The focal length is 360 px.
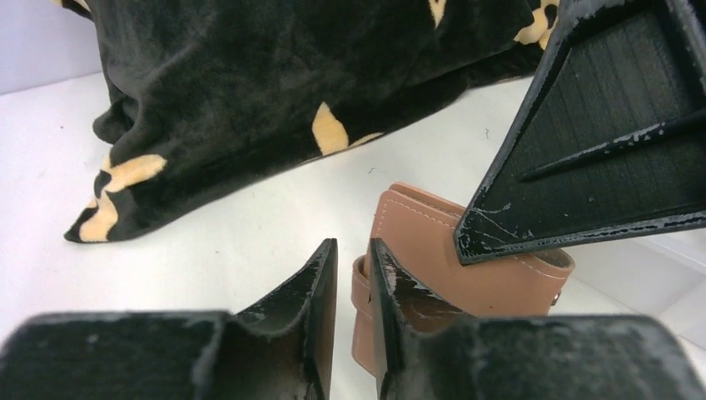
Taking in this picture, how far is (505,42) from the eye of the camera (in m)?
0.412

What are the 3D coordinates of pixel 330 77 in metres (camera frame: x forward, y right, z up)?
(0.370, -0.029, 0.127)

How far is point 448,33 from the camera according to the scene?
0.392 m

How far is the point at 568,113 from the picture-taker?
10.4 cm

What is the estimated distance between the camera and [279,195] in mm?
358

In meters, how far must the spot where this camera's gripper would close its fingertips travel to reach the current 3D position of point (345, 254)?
0.160

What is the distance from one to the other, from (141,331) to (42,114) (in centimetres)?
63.9

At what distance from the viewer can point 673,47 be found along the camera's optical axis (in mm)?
85

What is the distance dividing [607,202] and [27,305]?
410mm

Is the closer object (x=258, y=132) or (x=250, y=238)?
(x=250, y=238)

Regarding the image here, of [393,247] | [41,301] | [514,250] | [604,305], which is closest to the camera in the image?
[514,250]

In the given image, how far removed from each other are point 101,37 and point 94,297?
0.257 meters

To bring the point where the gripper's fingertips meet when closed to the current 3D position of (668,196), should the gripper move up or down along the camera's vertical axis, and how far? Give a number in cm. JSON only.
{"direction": "up", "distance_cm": 2.0}

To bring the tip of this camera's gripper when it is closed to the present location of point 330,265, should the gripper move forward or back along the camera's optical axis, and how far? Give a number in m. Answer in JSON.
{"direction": "back", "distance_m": 0.026}

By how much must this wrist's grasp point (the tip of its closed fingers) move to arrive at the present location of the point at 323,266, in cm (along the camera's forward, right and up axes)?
(-4.0, -0.9, -0.1)

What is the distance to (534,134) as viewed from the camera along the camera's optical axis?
0.364 feet

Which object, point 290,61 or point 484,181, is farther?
point 290,61

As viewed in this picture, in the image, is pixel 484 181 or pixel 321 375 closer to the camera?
pixel 321 375

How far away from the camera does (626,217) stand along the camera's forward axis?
3.82 inches

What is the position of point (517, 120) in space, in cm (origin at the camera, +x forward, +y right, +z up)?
(11.2, 5.0, 2.5)

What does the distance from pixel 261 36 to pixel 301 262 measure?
0.202 metres

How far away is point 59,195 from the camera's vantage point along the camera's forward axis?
0.385 m

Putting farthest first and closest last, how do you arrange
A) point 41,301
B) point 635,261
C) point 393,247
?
1. point 41,301
2. point 635,261
3. point 393,247

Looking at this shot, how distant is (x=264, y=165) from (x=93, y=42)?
1.336ft

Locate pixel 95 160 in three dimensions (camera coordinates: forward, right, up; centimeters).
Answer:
(42.1, -31.1, 4.8)

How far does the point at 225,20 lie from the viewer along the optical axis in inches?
12.14

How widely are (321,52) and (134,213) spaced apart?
0.761ft
